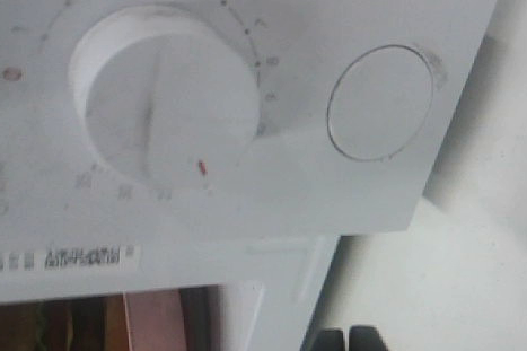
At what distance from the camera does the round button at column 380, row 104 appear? 0.158 meters.
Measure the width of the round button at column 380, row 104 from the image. 0.033 meters.
